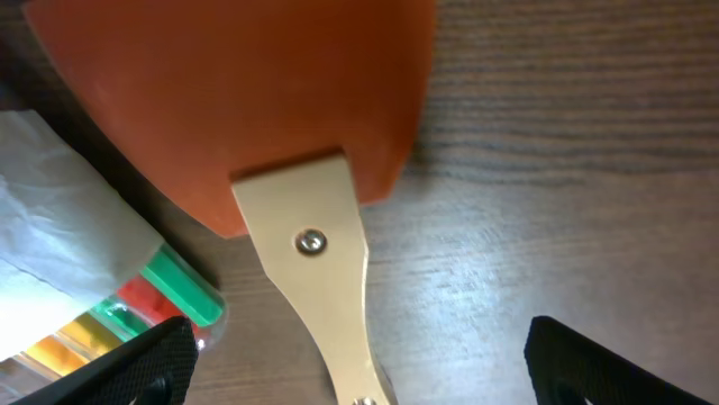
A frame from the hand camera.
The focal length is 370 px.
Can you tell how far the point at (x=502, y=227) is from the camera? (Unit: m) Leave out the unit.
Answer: 0.139
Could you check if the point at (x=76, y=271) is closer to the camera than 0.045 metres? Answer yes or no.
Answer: No.
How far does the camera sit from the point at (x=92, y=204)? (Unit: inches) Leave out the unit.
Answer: 4.1
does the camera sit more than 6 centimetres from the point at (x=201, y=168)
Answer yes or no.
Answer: Yes.
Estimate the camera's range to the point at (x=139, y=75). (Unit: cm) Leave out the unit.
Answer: 9.4
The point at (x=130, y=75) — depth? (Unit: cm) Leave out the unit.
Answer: 9.4
